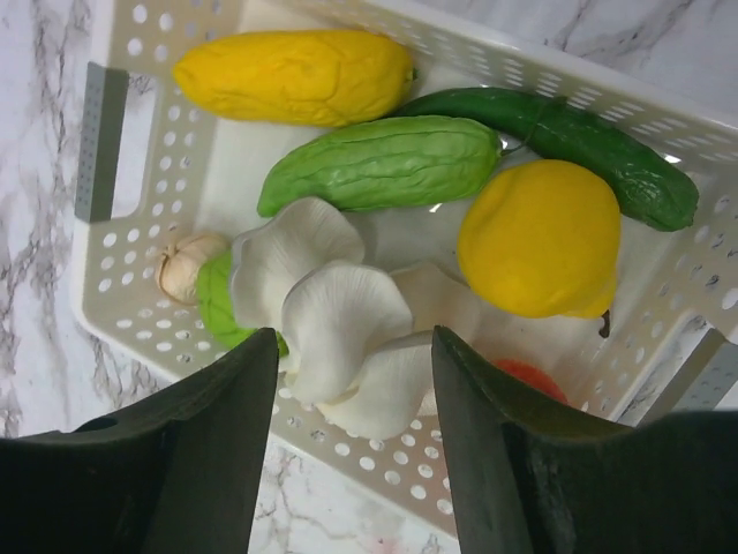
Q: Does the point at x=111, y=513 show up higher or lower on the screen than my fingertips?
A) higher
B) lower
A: B)
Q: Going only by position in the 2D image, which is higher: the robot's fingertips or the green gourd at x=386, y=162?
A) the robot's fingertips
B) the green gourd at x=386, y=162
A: B)
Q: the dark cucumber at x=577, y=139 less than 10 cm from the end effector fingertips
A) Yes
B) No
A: B)
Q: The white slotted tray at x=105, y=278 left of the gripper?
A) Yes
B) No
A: A)
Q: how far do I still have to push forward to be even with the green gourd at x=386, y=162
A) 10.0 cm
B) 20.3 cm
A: A)
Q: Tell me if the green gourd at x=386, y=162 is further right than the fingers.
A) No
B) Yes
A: B)
